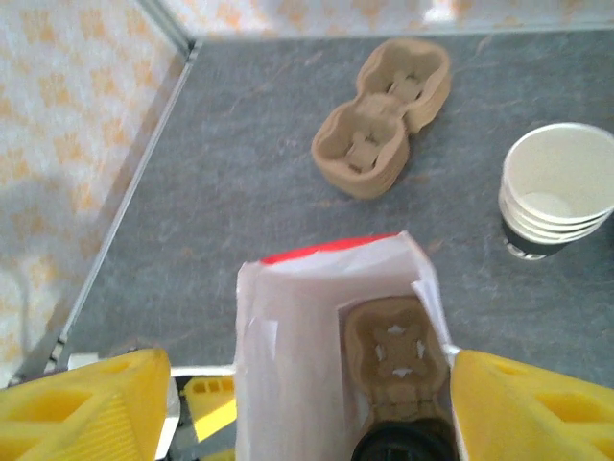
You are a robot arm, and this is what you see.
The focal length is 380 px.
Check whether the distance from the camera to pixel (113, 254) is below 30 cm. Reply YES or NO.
NO
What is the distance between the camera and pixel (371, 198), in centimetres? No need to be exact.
Roughly 53 cm
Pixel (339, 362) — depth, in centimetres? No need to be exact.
Roughly 41 cm
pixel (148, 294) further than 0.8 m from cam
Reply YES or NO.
NO
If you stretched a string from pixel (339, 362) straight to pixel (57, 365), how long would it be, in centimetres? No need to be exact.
Roughly 51 cm
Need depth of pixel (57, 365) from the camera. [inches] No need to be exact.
Roughly 25 in
